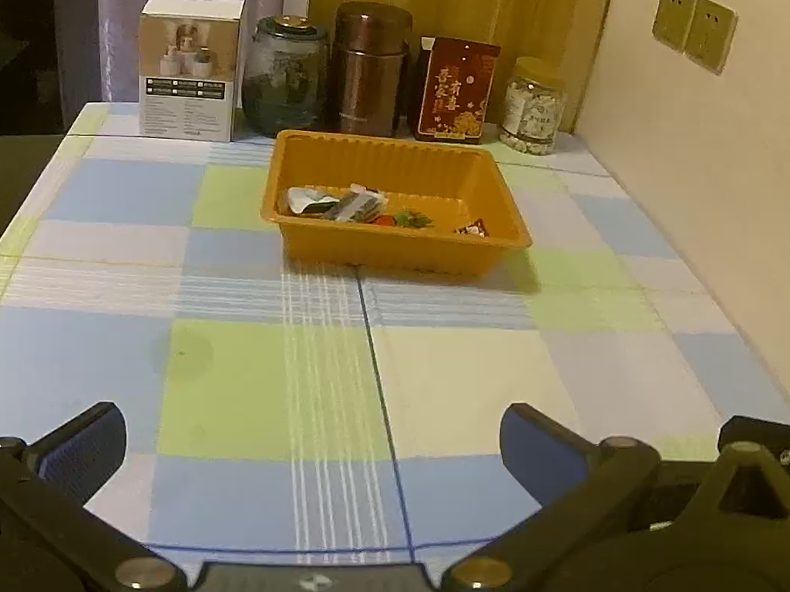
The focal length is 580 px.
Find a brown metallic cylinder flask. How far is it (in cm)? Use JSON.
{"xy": [370, 66], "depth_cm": 77.8}
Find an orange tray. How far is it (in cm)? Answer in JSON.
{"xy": [299, 224], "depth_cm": 54.2}
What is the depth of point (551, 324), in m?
0.554
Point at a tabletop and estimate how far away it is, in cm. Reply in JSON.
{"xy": [253, 382], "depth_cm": 46.3}
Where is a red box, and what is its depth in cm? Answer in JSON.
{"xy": [457, 101], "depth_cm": 82.4}
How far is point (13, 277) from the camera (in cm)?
52.2
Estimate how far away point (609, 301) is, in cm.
59.1
